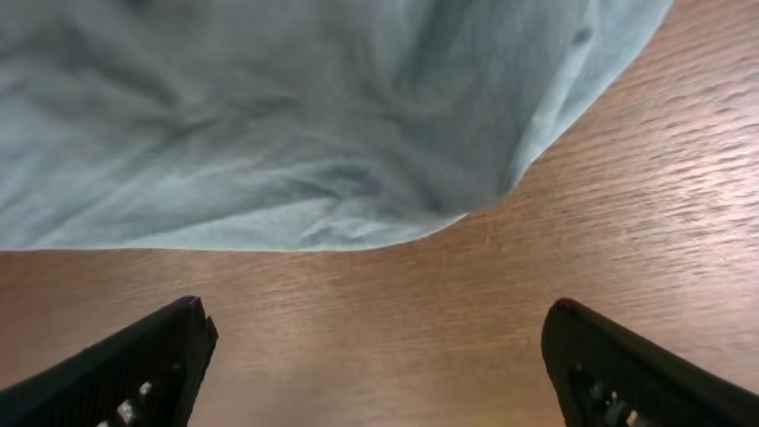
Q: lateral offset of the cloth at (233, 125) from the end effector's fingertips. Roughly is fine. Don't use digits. Left five centimetres.
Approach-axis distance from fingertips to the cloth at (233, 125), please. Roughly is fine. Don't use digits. Six centimetres.
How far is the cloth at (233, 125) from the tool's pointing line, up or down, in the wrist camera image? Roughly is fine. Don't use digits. Up four centimetres.
